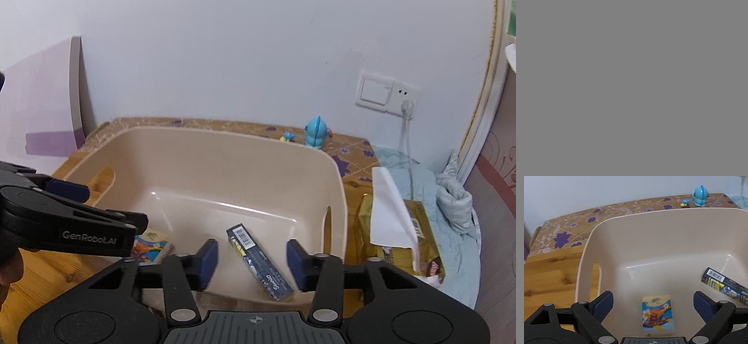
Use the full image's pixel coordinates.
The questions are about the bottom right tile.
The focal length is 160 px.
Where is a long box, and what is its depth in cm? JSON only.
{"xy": [728, 286], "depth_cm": 25.8}
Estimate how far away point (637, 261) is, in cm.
32.2
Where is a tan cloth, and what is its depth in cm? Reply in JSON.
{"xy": [616, 211], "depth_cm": 49.7}
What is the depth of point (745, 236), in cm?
28.4
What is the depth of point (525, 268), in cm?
34.0
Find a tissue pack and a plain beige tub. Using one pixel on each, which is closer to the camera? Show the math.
Tissue pack: pixel (657, 314), depth ≈ 23.2 cm
Plain beige tub: pixel (675, 226), depth ≈ 28.3 cm
Compare the depths: 23.2 < 28.3
Answer: tissue pack
